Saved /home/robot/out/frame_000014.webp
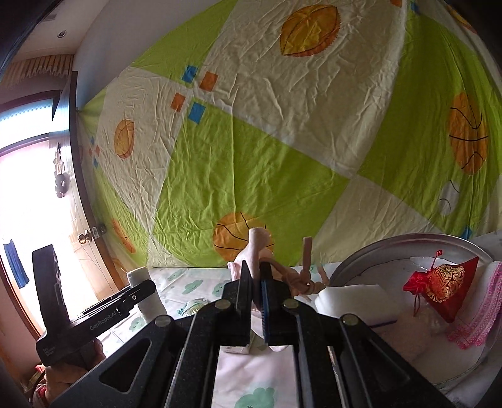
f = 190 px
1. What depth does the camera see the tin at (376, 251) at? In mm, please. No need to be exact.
~278 millimetres
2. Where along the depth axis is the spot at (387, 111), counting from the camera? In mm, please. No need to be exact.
~226 millimetres
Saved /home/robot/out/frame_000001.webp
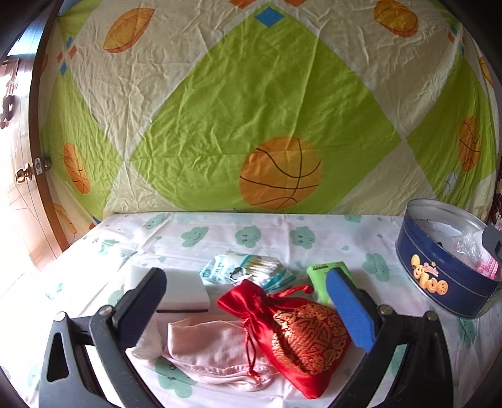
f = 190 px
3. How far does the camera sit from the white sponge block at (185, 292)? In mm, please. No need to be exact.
~174 millimetres
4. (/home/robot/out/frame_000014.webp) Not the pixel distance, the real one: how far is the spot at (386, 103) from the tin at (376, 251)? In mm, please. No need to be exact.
~252 millimetres
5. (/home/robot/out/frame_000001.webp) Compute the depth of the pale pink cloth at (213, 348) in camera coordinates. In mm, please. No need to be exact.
~134 millimetres
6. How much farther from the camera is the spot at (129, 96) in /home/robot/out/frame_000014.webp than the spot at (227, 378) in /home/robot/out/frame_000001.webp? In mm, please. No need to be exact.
291 millimetres
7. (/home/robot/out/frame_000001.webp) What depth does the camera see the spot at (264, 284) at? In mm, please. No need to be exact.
~173 millimetres
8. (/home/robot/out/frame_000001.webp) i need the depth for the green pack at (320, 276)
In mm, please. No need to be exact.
~191 millimetres
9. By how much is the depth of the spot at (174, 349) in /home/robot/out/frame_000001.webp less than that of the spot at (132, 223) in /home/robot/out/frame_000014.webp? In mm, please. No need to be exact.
453 millimetres
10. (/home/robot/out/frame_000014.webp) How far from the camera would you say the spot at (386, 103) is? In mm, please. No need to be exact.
~219 millimetres
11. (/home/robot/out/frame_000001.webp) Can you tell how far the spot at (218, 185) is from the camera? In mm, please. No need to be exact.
~347 millimetres
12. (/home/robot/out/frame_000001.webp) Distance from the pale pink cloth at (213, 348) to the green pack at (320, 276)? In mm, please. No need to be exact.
~132 millimetres
